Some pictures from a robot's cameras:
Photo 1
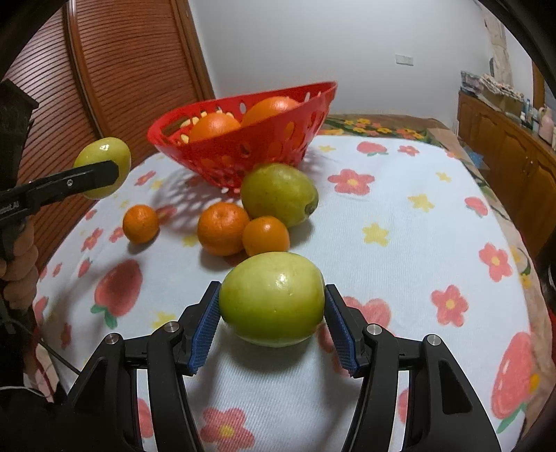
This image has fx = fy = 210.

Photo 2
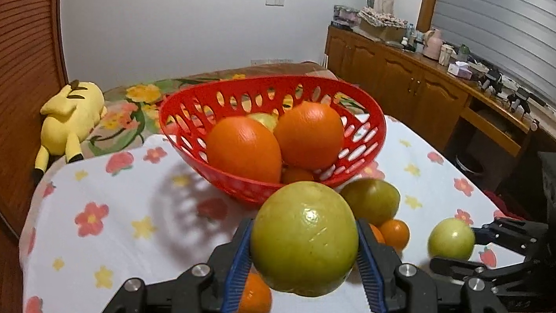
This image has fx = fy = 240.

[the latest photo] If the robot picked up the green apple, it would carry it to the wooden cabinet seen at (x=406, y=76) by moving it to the right in the frame.
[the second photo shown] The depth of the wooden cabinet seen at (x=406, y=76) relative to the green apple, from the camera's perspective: farther.
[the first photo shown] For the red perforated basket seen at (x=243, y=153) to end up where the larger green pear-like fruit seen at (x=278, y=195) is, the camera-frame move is 1.2 inches right, 1.6 inches down and 0.8 inches back.
